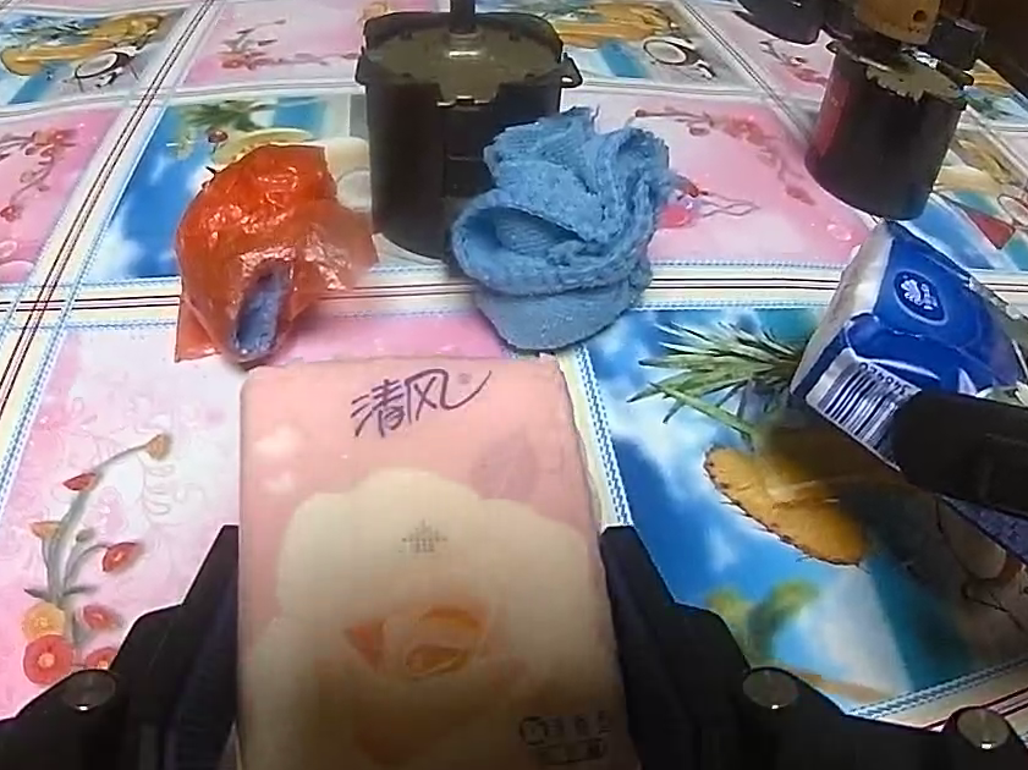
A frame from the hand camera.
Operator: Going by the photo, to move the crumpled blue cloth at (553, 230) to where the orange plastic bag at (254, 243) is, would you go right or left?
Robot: Left
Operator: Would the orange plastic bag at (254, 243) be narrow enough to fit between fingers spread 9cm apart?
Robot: Yes
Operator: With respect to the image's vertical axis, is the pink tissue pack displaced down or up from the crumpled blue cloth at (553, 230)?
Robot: Down
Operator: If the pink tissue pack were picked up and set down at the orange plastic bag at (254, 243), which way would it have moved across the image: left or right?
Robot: Left
